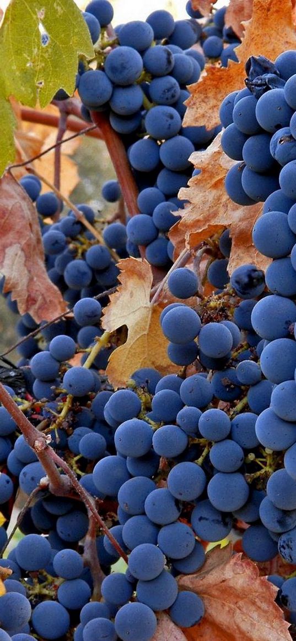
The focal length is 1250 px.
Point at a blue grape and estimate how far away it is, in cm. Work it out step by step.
Pixel: (158, 591)
Edge pixels: (137, 598), (177, 585)
Size in pixels = √((177 − 137)² + (598 − 585)²) = 42 px
Real size ≈ 1.4 cm
Depth = focal length × real size ÷ size in pixels = 1250 × 1.4 ÷ 42 = 41.7 cm
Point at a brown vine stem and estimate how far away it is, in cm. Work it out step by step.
Pixel: (118, 160)
Edge pixels: (100, 111), (137, 213)
Size in pixels = √((137 − 100)² + (213 − 111)²) = 109 px
Real size ≈ 4.7 cm
Depth = focal length × real size ÷ size in pixels = 1250 × 4.7 ÷ 109 = 53.9 cm
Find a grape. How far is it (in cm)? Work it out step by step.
Pixel: (273, 111)
Edge pixels: (273, 89), (273, 132)
Size in pixels = 132 − 89 = 43 px
Real size ≈ 1.3 cm
Depth = focal length × real size ÷ size in pixels = 1250 × 1.3 ÷ 43 = 37.8 cm
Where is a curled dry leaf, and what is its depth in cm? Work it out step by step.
Pixel: (215, 210)
Edge pixels: (197, 151), (236, 267)
Size in pixels = √((236 − 197)² + (267 − 151)²) = 122 px
Real size ≈ 4.4 cm
Depth = focal length × real size ÷ size in pixels = 1250 × 4.4 ÷ 122 = 45.1 cm
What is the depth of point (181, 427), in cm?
41.8
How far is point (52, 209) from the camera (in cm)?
64.1
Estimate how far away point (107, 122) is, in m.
0.541
